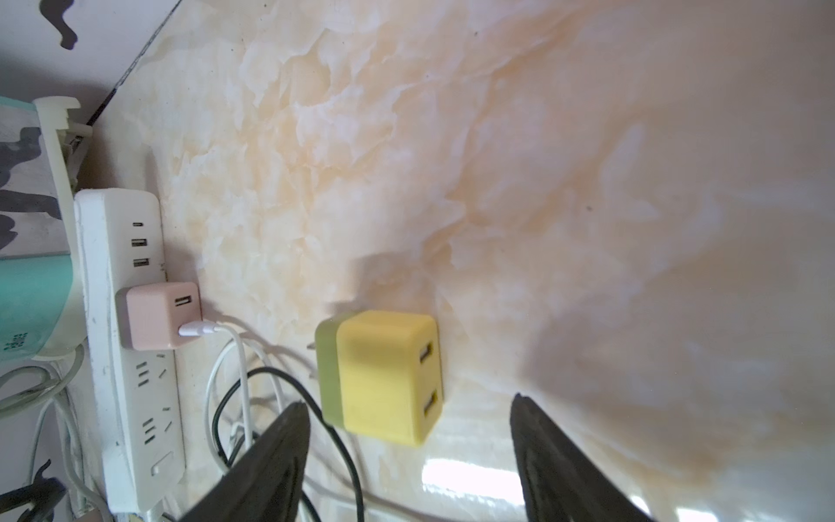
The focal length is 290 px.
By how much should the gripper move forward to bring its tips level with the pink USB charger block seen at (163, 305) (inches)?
3.9 in
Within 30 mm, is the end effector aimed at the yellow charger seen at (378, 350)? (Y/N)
Y
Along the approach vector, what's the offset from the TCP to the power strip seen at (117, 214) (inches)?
5.5 in
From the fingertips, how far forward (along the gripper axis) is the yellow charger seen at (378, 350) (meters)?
0.020 m
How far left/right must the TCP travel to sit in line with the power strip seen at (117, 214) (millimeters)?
216 mm to the left
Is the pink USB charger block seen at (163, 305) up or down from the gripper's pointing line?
down
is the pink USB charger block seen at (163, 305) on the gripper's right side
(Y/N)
N
